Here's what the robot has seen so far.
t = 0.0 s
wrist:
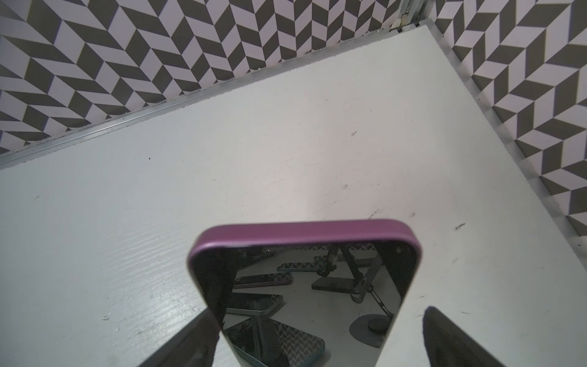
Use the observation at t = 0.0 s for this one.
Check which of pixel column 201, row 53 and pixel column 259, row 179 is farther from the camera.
pixel column 201, row 53

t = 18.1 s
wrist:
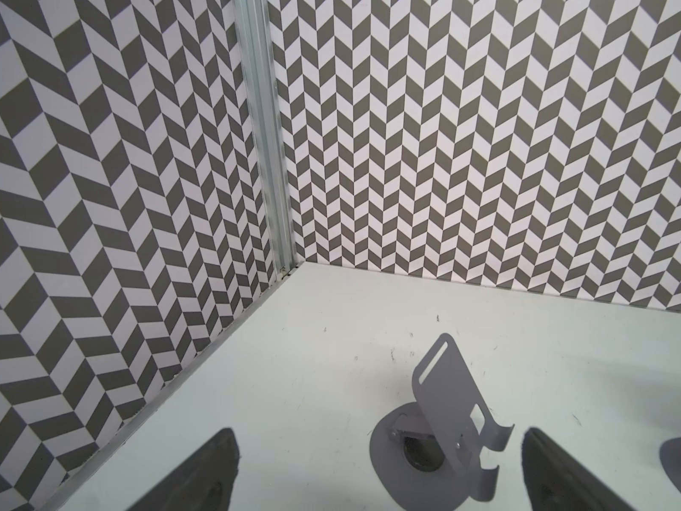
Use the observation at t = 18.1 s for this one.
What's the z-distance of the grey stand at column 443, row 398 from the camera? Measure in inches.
6.8

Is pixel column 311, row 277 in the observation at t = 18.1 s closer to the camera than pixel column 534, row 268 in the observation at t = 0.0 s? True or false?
False

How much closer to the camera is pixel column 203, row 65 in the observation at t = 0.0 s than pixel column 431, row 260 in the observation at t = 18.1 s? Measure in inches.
8.0

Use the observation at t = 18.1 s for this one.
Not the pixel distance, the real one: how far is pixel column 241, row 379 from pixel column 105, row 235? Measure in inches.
6.9

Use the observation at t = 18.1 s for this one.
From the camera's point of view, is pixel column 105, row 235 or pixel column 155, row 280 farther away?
pixel column 155, row 280

